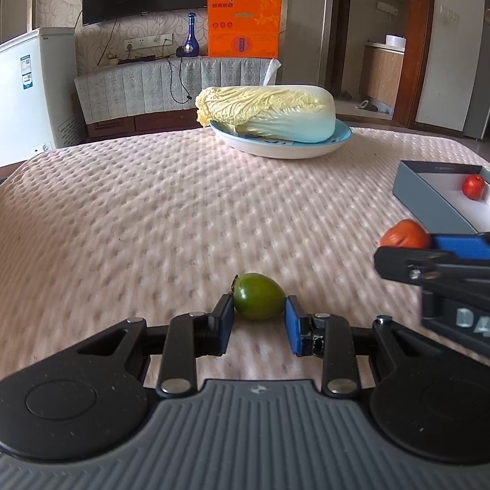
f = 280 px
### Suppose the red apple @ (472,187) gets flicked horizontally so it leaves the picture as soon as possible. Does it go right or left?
right

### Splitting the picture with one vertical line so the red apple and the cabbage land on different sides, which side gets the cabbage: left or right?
left

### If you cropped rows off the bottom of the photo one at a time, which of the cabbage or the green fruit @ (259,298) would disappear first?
the green fruit

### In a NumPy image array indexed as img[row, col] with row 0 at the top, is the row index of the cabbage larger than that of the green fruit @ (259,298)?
no

